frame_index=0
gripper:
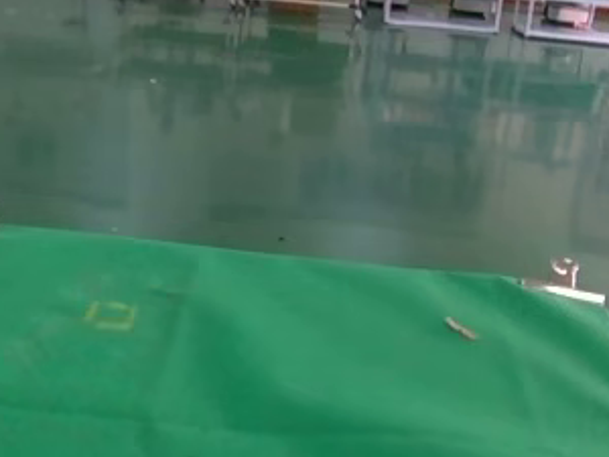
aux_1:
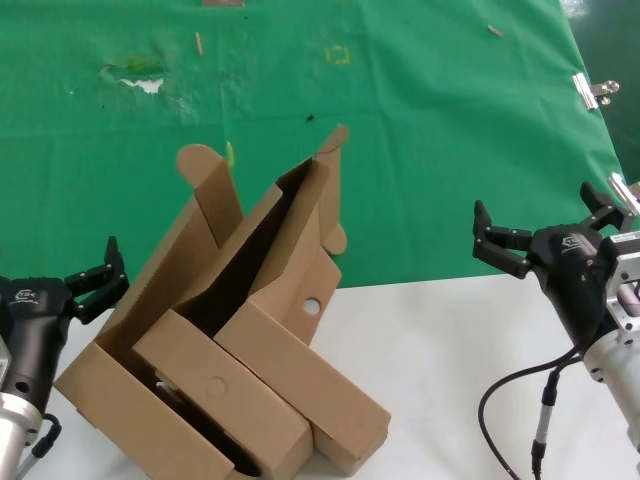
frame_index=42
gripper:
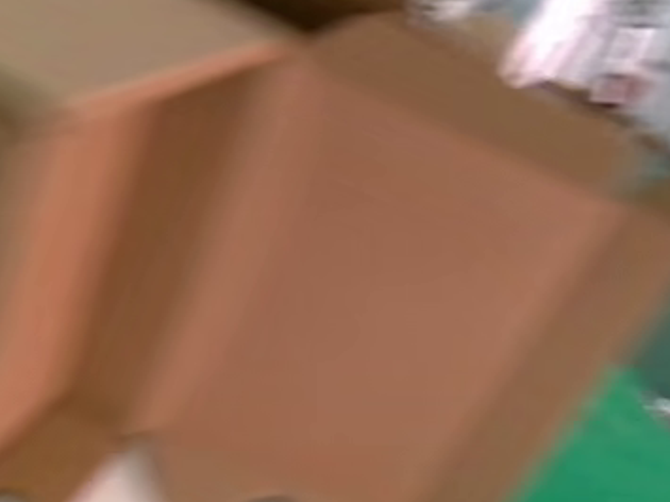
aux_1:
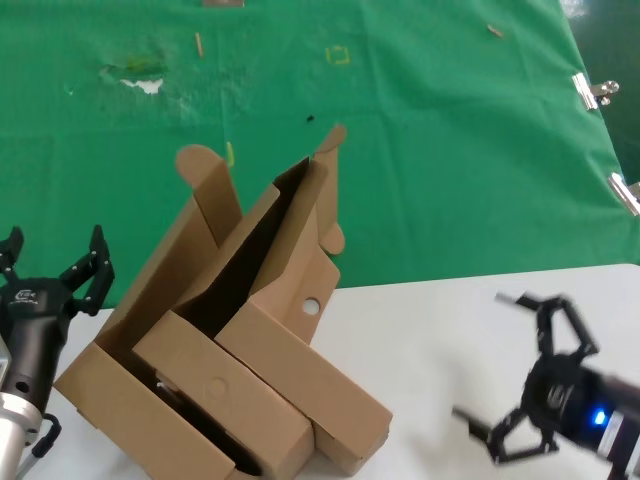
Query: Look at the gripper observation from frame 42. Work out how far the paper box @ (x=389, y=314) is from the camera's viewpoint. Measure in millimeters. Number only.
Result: 380
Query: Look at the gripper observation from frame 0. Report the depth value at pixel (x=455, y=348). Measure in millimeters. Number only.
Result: 656
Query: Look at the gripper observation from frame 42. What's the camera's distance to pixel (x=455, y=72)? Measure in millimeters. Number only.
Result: 323
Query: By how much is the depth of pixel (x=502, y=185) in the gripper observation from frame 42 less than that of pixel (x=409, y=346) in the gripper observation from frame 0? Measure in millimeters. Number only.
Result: 305
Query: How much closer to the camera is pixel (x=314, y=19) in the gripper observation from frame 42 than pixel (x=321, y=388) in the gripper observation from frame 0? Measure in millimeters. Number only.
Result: 214
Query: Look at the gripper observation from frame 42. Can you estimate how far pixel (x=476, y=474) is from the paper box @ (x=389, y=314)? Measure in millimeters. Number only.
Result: 117
